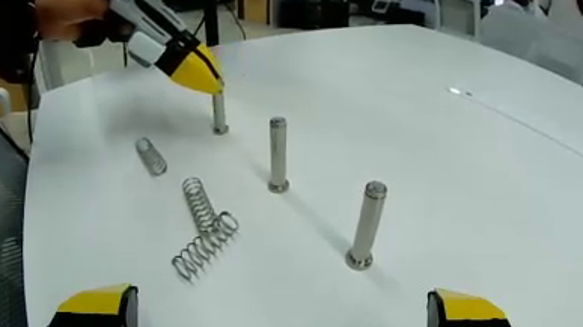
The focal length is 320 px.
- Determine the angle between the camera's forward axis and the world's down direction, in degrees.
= 56
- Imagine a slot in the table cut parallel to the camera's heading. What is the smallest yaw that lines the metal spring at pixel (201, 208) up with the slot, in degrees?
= 29
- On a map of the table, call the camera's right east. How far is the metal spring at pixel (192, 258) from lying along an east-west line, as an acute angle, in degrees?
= 59
